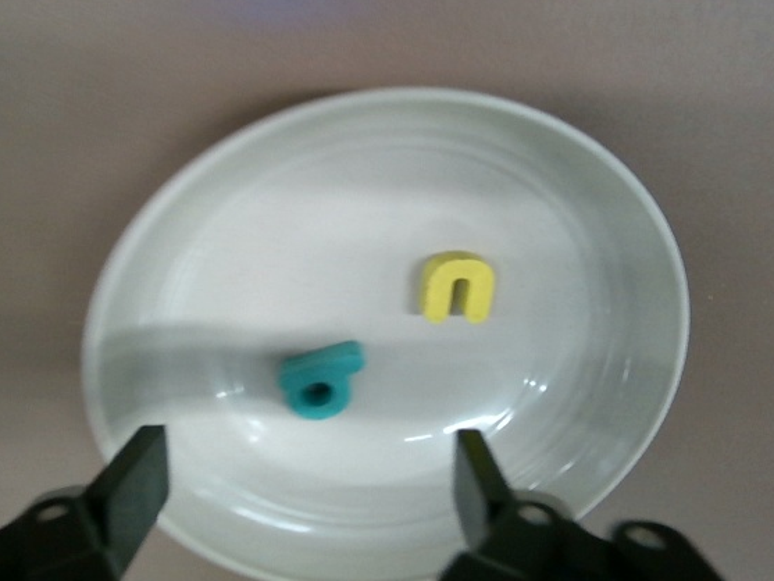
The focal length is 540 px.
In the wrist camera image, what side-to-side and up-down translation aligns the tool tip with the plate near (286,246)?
That's 0.4 in to the left and 2.3 in up.
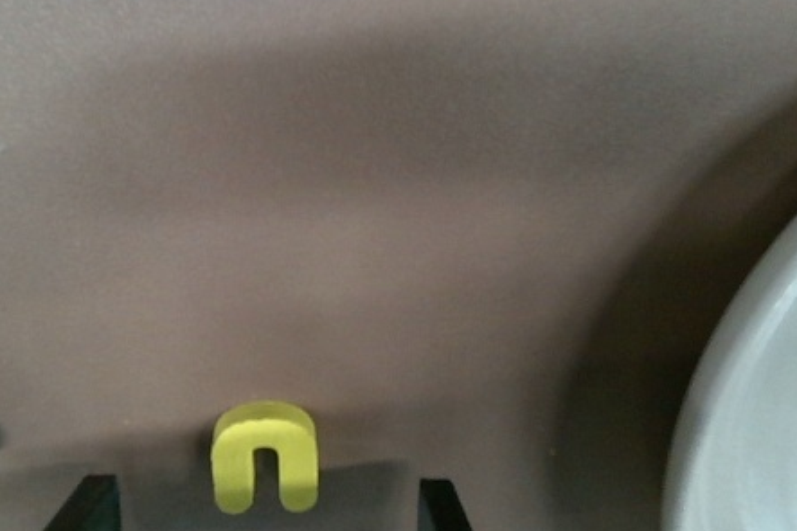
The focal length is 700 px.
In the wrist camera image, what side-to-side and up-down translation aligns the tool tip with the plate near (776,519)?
That's 4.7 in to the right and 0.1 in down.
